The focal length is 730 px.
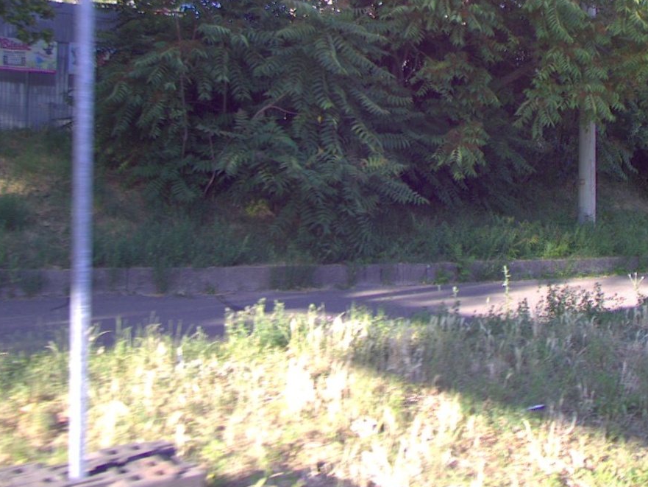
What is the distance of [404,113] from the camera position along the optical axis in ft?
38.4

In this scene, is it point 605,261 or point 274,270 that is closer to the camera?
point 274,270

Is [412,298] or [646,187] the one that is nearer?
[412,298]

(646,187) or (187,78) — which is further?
(646,187)

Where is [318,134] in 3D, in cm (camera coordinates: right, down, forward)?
(-8, -151, 1050)

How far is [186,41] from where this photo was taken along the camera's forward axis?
1059 cm

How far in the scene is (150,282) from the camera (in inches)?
365

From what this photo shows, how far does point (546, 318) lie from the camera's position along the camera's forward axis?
23.2 ft

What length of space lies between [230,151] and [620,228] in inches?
337

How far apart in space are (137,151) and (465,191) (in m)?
6.73

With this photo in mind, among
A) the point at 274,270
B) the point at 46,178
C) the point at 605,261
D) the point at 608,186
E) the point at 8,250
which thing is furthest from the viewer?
the point at 608,186

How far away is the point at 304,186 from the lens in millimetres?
9918

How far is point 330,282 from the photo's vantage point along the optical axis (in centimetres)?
1033

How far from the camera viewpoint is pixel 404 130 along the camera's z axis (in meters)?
11.5

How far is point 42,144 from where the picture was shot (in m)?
12.4

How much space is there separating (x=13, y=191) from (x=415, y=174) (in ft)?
23.9

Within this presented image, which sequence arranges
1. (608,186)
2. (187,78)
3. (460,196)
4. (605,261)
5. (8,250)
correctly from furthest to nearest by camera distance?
1. (608,186)
2. (460,196)
3. (605,261)
4. (187,78)
5. (8,250)

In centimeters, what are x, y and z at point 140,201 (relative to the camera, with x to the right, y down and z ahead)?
(-294, -65, 1175)

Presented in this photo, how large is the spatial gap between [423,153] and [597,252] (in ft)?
11.2

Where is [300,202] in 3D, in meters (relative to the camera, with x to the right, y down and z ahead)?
(-0.33, -0.56, 10.47)

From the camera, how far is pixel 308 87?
32.9ft

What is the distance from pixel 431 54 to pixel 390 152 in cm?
251

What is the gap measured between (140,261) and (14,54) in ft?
22.0
